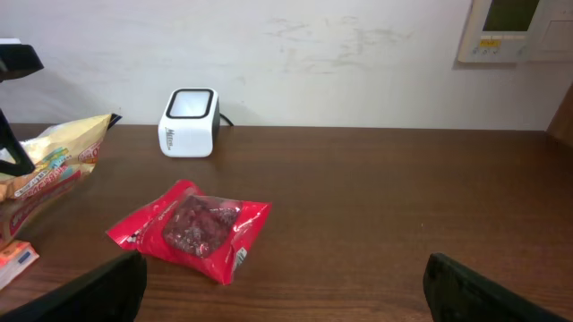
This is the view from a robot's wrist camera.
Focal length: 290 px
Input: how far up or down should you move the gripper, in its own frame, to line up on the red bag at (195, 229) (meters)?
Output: down 0.113 meters
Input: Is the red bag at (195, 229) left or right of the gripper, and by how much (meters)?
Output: left 0.089 meters
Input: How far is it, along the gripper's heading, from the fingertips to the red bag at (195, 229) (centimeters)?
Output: 16.3 centimeters
